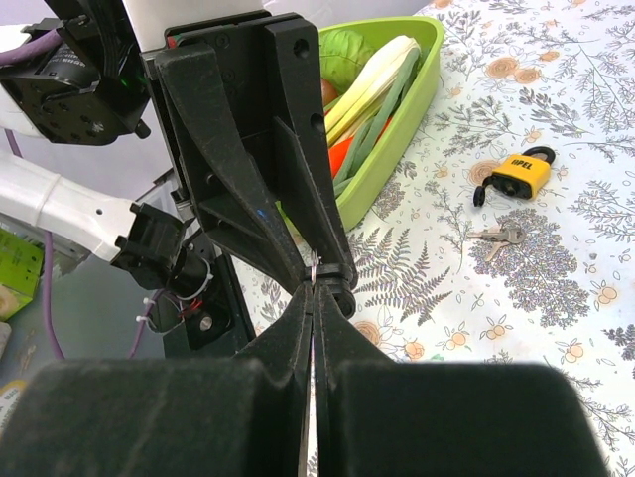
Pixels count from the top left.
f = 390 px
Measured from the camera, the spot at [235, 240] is 20.9 centimetres away.
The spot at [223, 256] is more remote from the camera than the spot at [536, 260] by 19.8 centimetres.
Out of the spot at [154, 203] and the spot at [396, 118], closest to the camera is the spot at [396, 118].
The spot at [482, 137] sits 47.9 centimetres from the camera.
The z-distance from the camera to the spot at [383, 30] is 56.7 centimetres.
